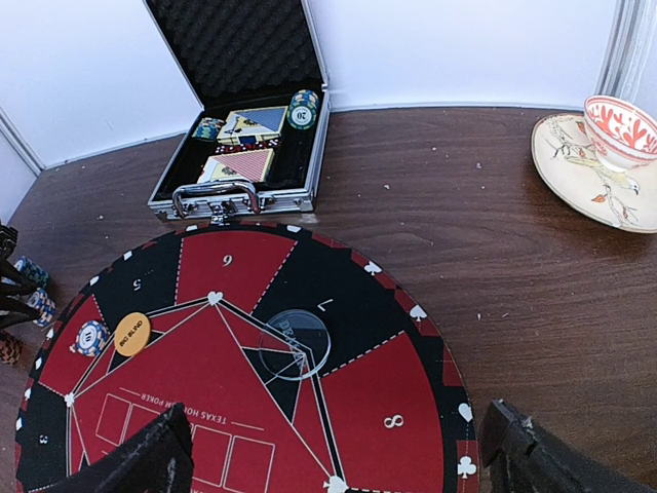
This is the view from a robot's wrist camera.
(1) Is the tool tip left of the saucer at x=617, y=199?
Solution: yep
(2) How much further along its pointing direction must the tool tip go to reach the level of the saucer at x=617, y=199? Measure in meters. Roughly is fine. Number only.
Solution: 0.23
